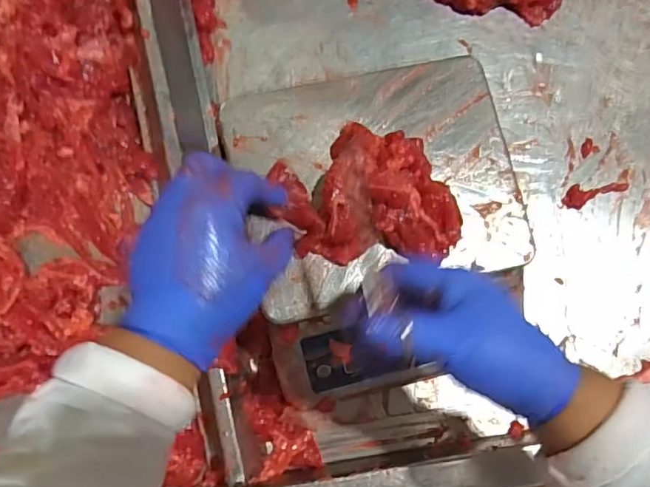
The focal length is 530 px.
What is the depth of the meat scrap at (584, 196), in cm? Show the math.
Edges: (564, 207), (626, 182)
Real size ≈ 7.2 cm
Apparent size = √((626 - 564)² + (207 - 182)²) = 67 px
Distance = focal length × real size / apparent size = 530 × 7.2 / 67 = 57.0 cm
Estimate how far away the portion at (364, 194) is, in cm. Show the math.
Edges: (280, 214), (460, 214)
Real size ≈ 13.7 cm
Apparent size = 460 - 280 = 180 px
Distance = focal length × real size / apparent size = 530 × 13.7 / 180 = 40.3 cm
